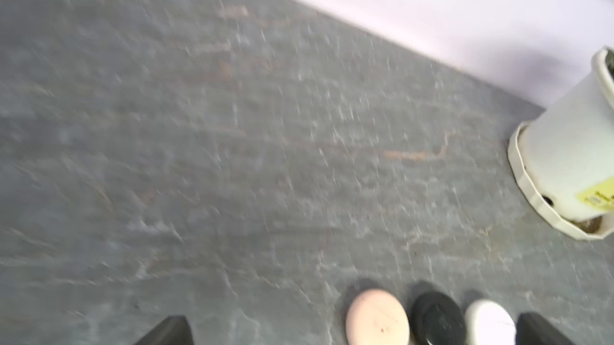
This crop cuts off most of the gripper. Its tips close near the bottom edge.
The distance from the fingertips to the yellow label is 0.39 m.
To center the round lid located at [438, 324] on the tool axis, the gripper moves 0.07 m right and 0.14 m down.
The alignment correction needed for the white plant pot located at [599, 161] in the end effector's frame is 0.27 m right and 0.08 m down.
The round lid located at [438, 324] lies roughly 0.20 m from the fingertips.
